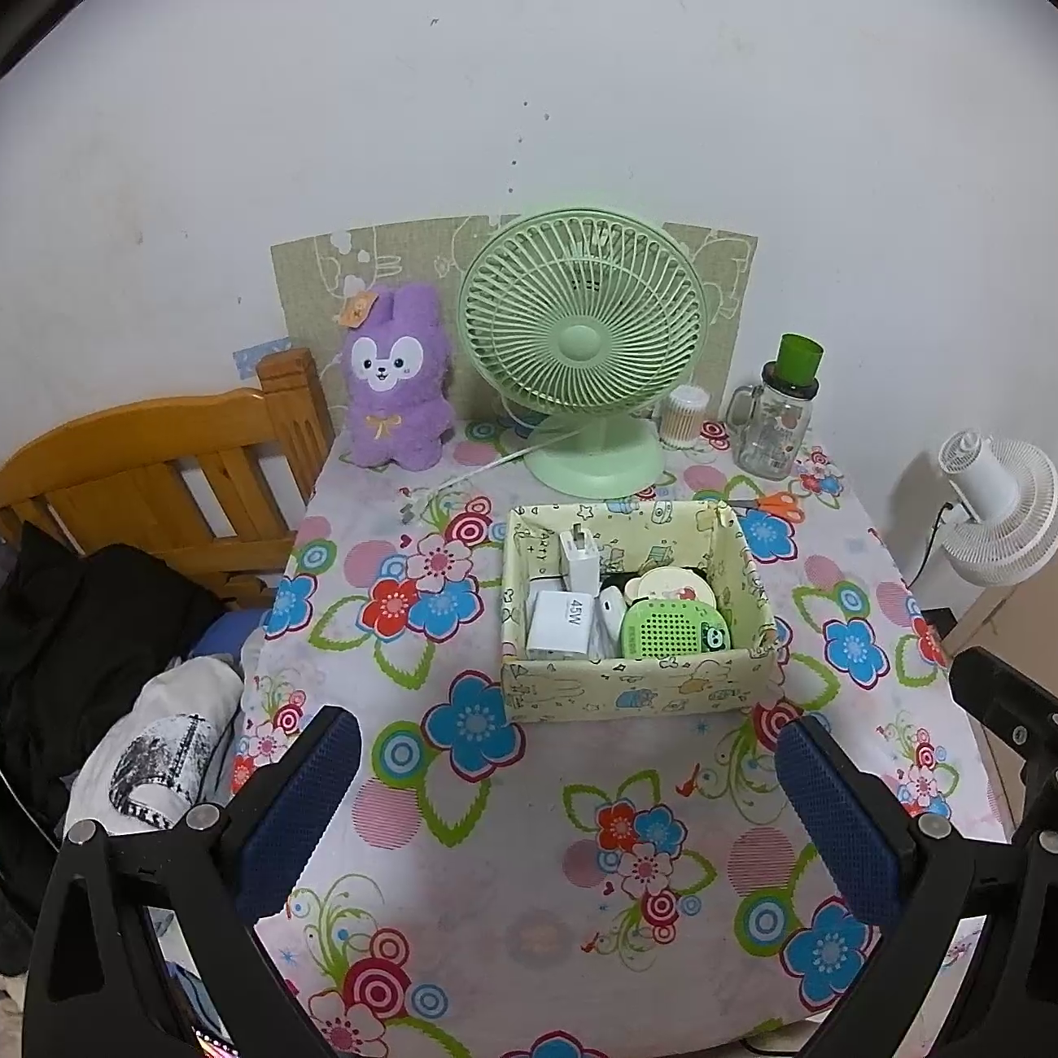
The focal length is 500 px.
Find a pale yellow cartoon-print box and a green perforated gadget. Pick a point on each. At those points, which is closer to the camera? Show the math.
Pale yellow cartoon-print box: pixel (639, 538), depth ≈ 43.9 cm
Green perforated gadget: pixel (657, 626), depth ≈ 39.7 cm
Depths: 39.7 < 43.9
Closer to the camera: green perforated gadget
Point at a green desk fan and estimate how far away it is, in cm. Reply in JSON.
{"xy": [580, 306], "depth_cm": 35.5}
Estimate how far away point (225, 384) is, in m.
0.557
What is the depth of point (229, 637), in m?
0.734
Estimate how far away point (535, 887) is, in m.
0.307
